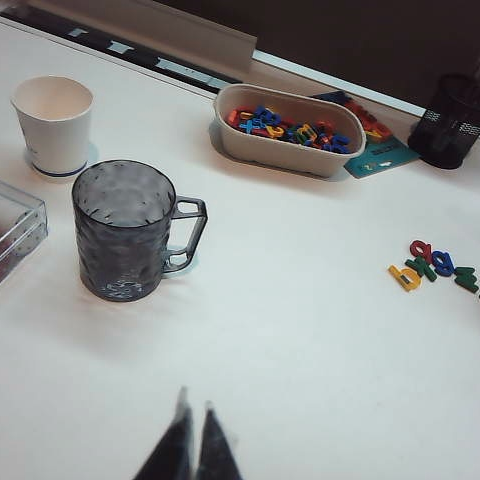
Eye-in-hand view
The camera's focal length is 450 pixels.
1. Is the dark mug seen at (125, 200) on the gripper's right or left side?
Left, no doubt.
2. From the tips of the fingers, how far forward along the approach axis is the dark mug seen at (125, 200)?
294 millimeters along the approach axis.
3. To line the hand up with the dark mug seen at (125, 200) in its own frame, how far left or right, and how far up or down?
To line the gripper up with the dark mug seen at (125, 200) in its own frame, it should move 97 millimeters left and 99 millimeters down.
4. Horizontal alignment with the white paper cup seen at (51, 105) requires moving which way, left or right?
Hmm, left.
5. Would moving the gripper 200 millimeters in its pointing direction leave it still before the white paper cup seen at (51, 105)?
Yes.
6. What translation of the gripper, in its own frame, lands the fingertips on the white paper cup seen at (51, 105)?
Shift 187 millimeters left, 44 millimeters down and 395 millimeters forward.
